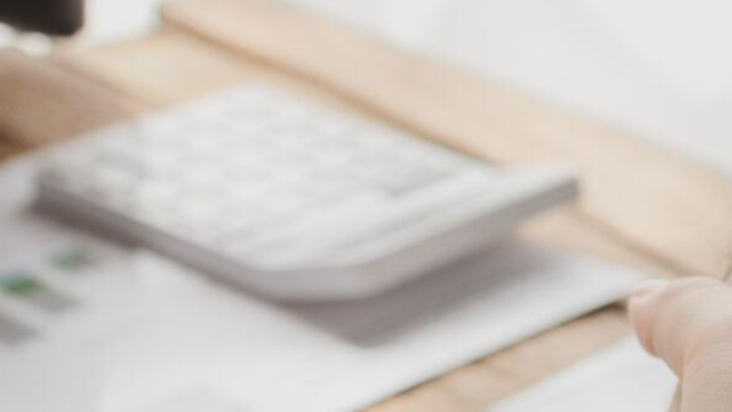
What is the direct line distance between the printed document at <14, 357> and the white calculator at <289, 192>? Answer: 13.5 centimetres
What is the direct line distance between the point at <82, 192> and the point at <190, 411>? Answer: 13.6 centimetres
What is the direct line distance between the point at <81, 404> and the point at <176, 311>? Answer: 7.0 centimetres
